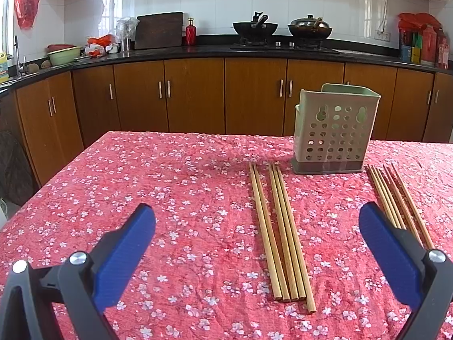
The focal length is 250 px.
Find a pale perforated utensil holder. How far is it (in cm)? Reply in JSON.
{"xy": [336, 117], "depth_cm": 37.4}
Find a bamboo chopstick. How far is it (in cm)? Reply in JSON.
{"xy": [311, 307], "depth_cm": 18.1}
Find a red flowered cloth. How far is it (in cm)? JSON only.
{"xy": [198, 318], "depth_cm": 17.2}
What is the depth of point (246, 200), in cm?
34.1
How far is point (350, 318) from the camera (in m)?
0.170
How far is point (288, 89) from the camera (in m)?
1.510
